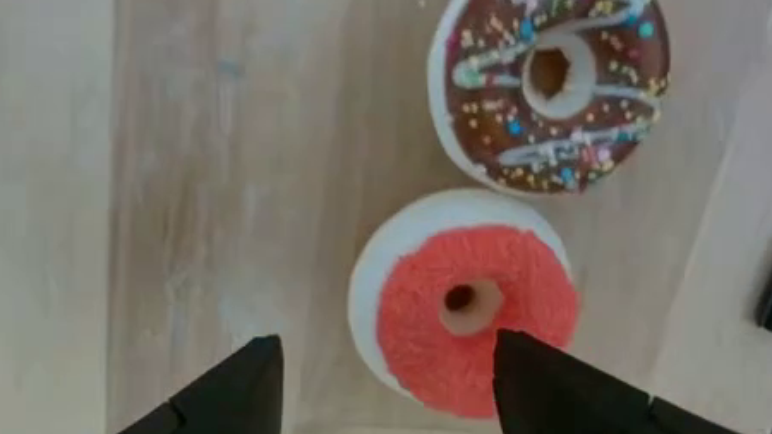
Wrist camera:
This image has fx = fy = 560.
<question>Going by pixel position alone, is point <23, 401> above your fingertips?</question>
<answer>No.</answer>
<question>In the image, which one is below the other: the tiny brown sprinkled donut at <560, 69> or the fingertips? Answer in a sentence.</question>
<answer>The fingertips appear below the tiny brown sprinkled donut at <560, 69> in the image.</answer>
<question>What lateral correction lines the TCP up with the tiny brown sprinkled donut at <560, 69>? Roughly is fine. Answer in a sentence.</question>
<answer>The sideways correction needed to align the end effector with the tiny brown sprinkled donut at <560, 69> is 4 centimeters to the right.</answer>
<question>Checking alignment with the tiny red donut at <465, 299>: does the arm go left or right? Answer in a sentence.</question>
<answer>To line up with the tiny red donut at <465, 299>, the gripper must shift right.</answer>
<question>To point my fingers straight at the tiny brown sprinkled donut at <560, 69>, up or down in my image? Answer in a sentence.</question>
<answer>From the wrist cam's viewpoint, getting the tool on the tiny brown sprinkled donut at <560, 69> means going up.</answer>
